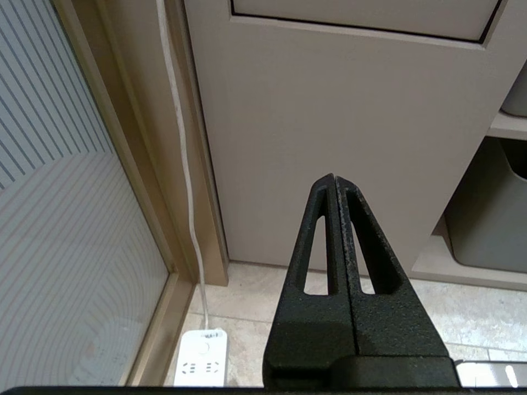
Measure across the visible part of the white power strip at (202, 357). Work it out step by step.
True span ≈ 9.4 cm
Endpoints: (177, 356), (226, 358)
Span in pixels = √((226 - 177)² + (358 - 356)²) = 49 px
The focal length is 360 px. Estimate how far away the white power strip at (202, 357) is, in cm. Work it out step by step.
Distance = focal length · true span / span in pixels = 360 · 9.4 / 49 = 69.1 cm
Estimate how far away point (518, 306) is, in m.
0.82
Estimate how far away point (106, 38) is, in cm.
39.0
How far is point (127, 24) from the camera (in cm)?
38.7
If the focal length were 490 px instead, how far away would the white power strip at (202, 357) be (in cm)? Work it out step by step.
Distance = focal length · true span / span in pixels = 490 · 9.4 / 49 = 94.0 cm
